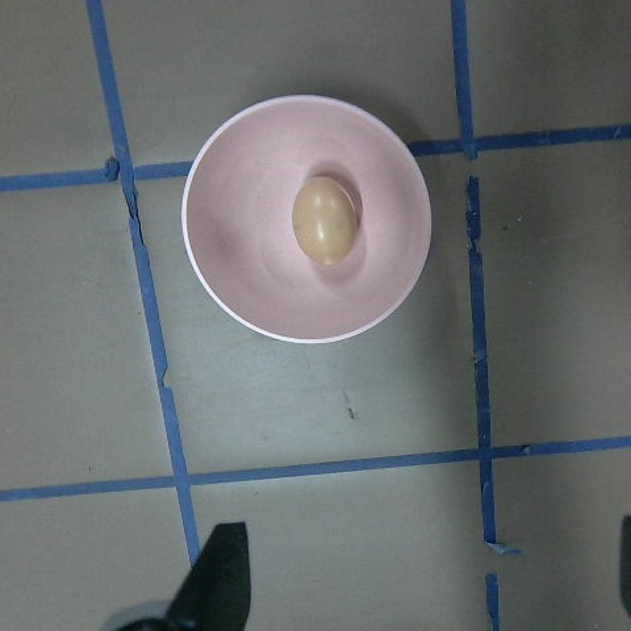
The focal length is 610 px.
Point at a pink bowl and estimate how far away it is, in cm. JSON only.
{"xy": [250, 171], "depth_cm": 40.5}
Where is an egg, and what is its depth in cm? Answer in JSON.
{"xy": [322, 209], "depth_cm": 39.1}
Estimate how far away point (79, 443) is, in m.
0.47
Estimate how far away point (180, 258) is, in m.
0.44
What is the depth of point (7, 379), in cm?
45.3
